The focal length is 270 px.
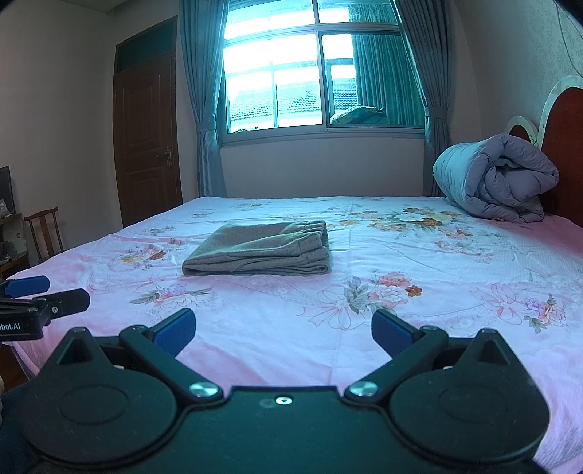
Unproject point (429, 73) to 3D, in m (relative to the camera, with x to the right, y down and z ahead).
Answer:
(0.994, -1.228, 1.405)

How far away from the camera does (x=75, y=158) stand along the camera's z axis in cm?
182.7

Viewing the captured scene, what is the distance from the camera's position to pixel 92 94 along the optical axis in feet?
5.974

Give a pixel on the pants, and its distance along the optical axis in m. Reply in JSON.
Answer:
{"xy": [261, 248], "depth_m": 0.550}

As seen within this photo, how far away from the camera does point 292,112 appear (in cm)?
194.7

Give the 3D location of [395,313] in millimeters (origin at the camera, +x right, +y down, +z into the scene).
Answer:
(154, 90, 358)

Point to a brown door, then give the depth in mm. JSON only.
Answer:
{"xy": [146, 139], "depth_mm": 2093}

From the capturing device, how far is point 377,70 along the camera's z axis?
5.657 feet

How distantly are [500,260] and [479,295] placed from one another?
0.216 meters

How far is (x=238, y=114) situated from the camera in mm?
2041

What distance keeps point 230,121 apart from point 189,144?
387 mm

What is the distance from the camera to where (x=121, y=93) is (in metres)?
2.006

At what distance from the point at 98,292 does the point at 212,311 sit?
0.294 metres

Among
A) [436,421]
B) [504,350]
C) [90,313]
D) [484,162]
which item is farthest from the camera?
[484,162]

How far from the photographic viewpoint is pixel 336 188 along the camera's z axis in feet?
6.246

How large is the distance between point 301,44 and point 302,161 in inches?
40.32

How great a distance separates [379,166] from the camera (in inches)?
70.81

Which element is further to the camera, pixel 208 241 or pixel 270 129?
pixel 270 129

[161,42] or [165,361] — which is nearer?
[165,361]

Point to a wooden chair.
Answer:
(44, 233)
